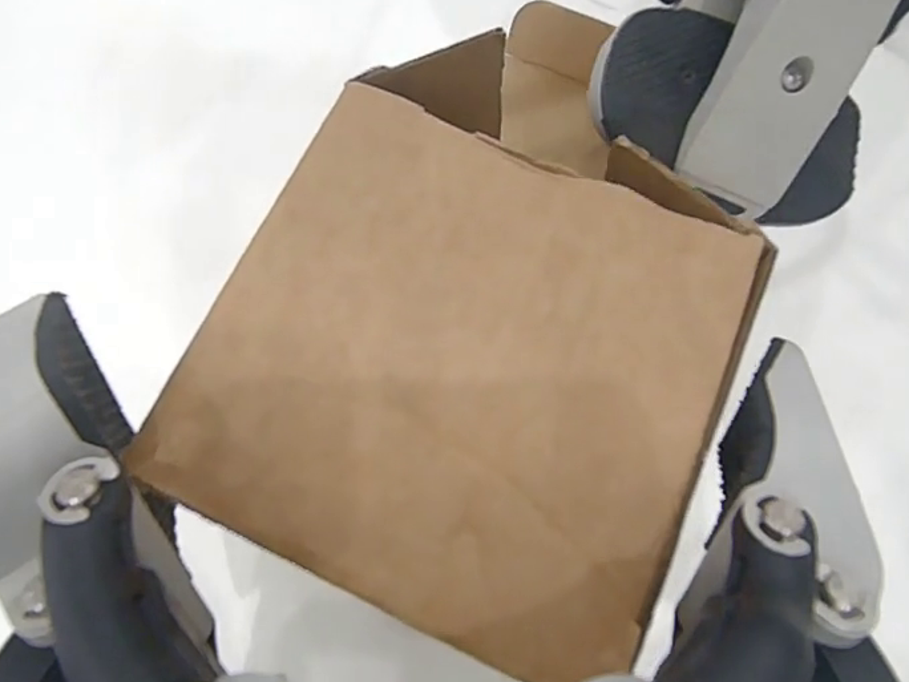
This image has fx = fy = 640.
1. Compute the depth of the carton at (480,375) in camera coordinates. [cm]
9.8 centimetres.
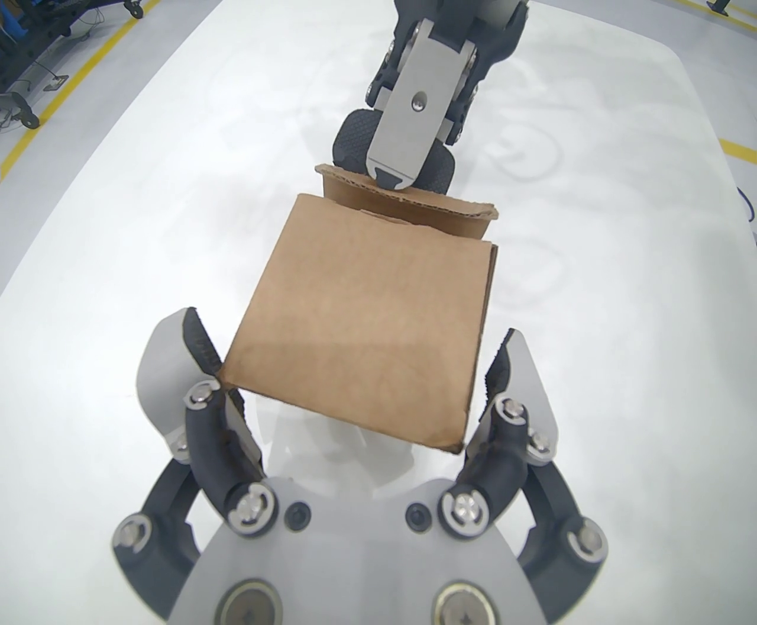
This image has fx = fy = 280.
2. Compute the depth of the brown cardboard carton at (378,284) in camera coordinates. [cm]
10.3 centimetres.
